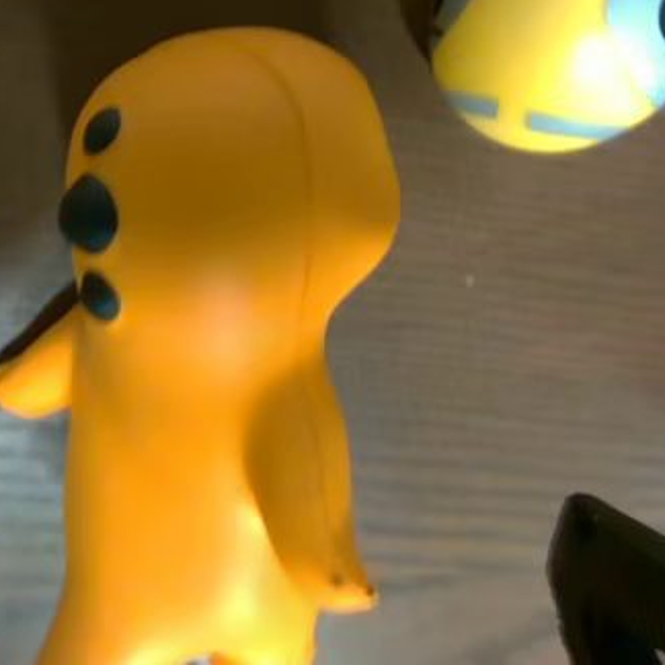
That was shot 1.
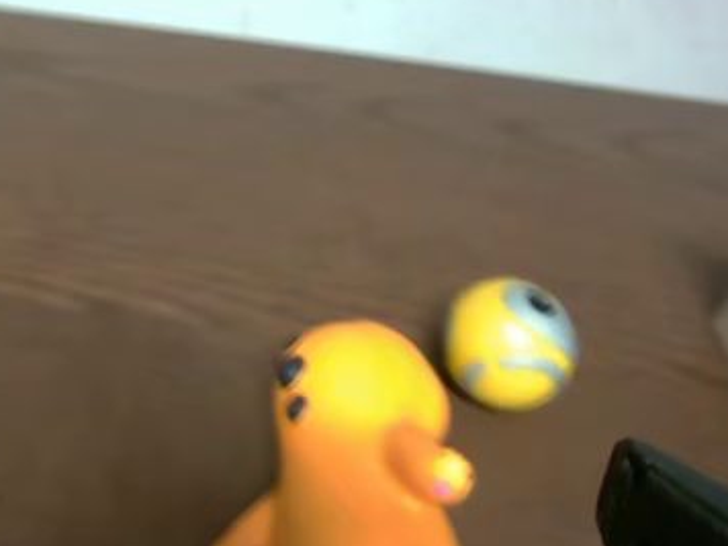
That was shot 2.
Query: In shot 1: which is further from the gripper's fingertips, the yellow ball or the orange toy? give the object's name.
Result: yellow ball
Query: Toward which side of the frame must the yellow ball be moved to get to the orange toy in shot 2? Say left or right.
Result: left
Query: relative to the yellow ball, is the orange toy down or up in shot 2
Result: down
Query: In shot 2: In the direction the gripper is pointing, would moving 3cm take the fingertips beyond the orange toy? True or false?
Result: false
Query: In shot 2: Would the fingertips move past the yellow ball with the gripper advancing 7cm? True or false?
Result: false
